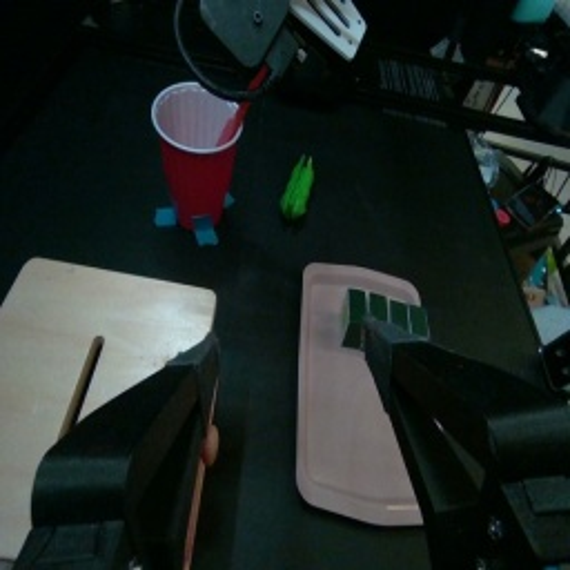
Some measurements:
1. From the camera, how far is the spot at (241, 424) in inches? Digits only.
14.3
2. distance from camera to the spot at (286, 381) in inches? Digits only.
15.6
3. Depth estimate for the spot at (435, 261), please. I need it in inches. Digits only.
20.7
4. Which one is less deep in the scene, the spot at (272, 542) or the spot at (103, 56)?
spot at (272, 542)
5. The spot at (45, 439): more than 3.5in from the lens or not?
Yes.
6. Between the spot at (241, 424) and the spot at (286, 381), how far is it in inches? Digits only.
2.4
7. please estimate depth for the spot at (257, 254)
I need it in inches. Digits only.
18.8
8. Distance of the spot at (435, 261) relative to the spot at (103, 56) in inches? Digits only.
26.0
